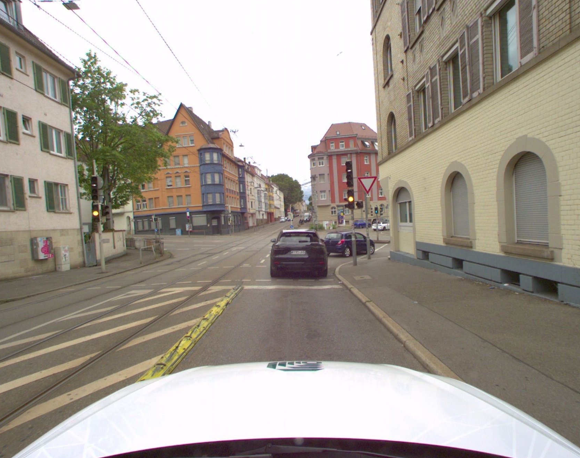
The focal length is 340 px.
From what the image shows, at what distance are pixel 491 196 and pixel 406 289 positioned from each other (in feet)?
8.94

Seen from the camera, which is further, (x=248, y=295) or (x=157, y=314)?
(x=248, y=295)

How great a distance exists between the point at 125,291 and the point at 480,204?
9849mm

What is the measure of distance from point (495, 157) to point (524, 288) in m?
2.70

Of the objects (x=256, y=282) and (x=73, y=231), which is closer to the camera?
(x=256, y=282)

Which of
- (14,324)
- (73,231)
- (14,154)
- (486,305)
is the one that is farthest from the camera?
(73,231)

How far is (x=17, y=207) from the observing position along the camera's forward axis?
14860 millimetres

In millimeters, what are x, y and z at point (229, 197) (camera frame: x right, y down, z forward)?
(-11570, -5913, 64268)

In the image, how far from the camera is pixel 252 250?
2417 cm

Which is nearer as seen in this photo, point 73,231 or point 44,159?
point 44,159

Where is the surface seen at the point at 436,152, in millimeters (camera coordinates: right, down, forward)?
(4291, -2208, 9888)

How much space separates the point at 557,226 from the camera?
5.50 meters

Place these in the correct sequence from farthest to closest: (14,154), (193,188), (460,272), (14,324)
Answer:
(193,188) > (14,154) > (460,272) > (14,324)

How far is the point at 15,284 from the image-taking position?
12525 millimetres

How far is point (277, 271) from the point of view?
35.9 feet

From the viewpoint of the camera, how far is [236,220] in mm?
69323

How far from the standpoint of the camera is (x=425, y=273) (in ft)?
32.9

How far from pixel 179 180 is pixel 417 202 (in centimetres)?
5148

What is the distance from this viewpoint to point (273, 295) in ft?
26.8

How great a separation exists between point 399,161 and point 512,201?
21.8 ft

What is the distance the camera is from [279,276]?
11495 millimetres

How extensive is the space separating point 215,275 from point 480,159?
911 centimetres

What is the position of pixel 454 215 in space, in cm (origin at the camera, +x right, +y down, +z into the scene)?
(459, -36, 936)
